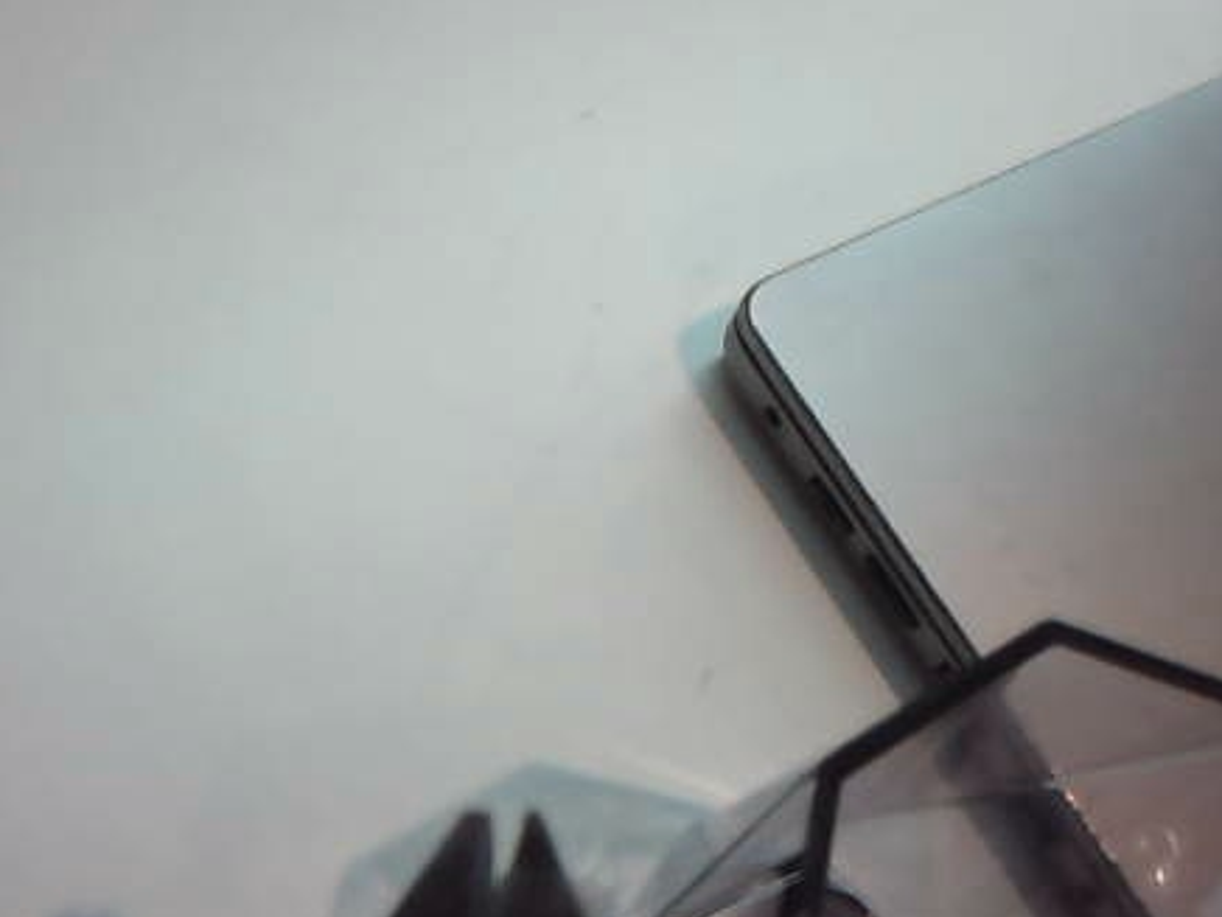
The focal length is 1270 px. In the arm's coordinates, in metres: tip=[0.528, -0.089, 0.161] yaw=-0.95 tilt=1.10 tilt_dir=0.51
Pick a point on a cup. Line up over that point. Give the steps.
Cup: pixel (1052, 853)
Going straight down, the gripper lands: below the picture
Gap right in the picture ≈ 0.108 m
Gap up in the picture ≈ 0.029 m
Picture right, in the arm's axes = (cos(yaw), sin(yaw)) = (cos(-0.95), sin(-0.95)) = (0.582, -0.813)
Picture up, in the arm's axes = (-sin(yaw), cos(yaw)) = (0.813, 0.582)
Move = gap right * picture right + gap up * picture up = 0.108 * (0.582, -0.813) + 0.029 * (0.813, 0.582) = (0.086, -0.071) m
New position = tip + move = (0.528, -0.089) + (0.086, -0.071) = (0.614, -0.160) m
Length of the move = sqrt(0.086^2 + (-0.071)^2) = 0.112 m
Already lined up (within 0.02 m)? 0.112 >= 0.02, so no
